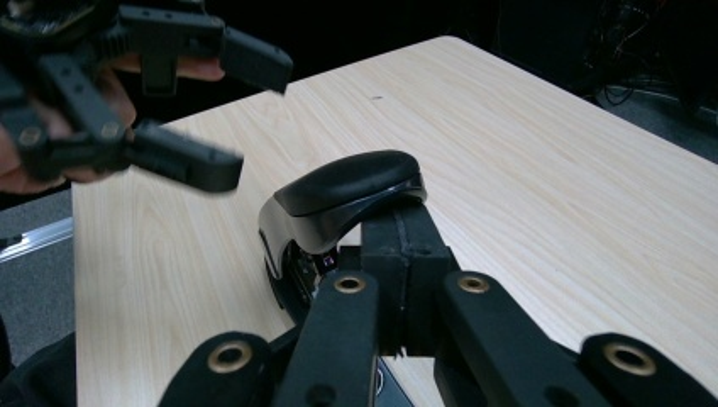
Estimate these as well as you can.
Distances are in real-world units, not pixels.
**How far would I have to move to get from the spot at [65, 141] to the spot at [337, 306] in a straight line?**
approximately 140 mm

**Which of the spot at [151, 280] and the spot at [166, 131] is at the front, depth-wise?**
the spot at [166, 131]

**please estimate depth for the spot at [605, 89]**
approximately 1611 mm

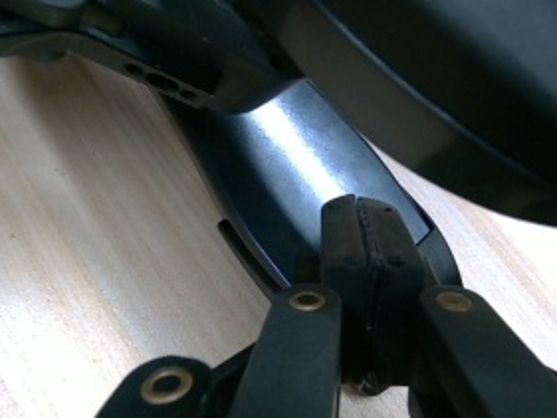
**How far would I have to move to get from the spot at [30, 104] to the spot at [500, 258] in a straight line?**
approximately 155 mm

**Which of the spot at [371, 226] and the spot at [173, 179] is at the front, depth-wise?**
the spot at [371, 226]

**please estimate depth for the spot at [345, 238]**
approximately 83 mm

